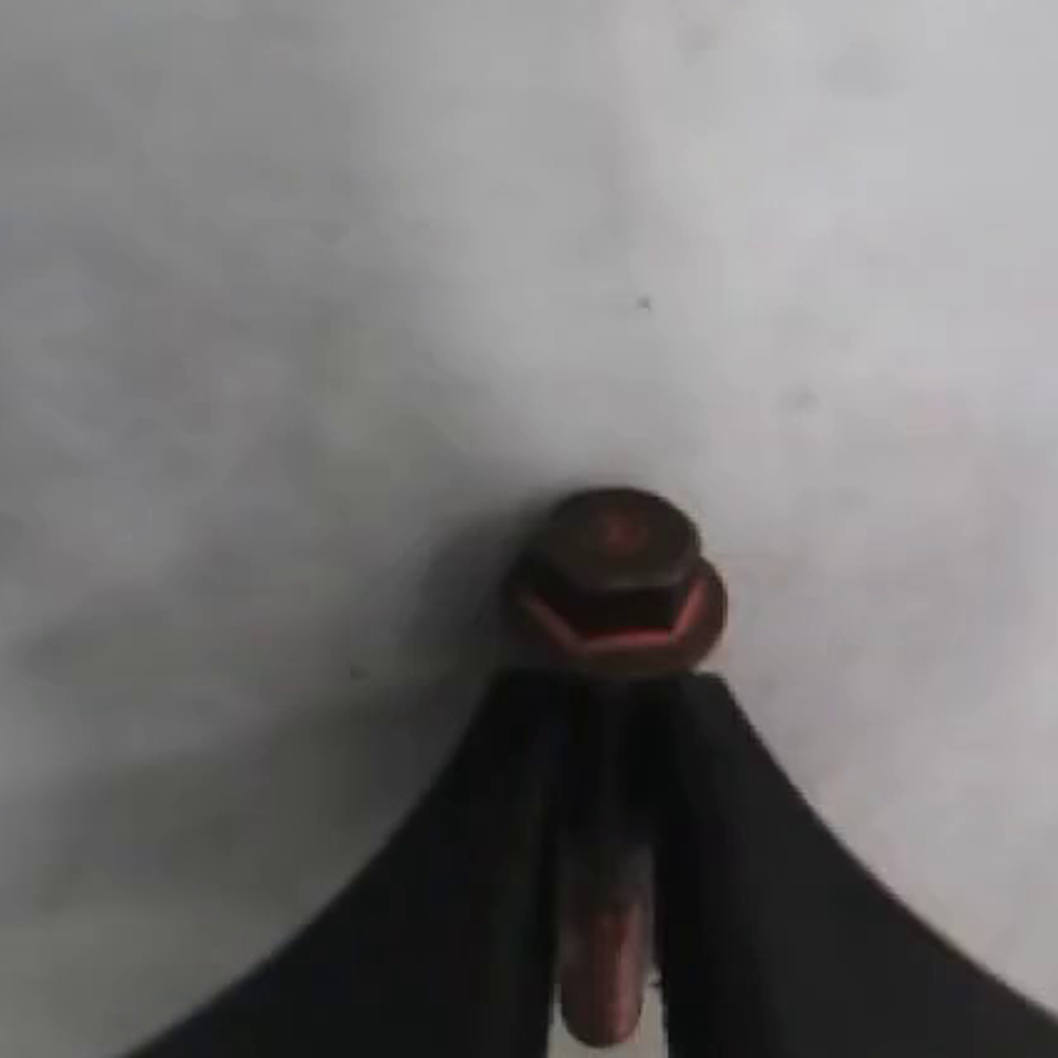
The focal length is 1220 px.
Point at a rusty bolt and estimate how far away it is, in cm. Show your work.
Location: (619, 597)
Endpoints: (532, 541), (719, 634)
Size in the image = √((719 - 532)² + (634 - 541)²) = 209 px
Actual size ≈ 1.8 cm
Depth = focal length × actual size / size in the image = 1220 × 1.8 / 209 = 10.5 cm
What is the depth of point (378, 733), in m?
0.11
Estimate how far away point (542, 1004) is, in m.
0.10
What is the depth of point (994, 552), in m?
0.15
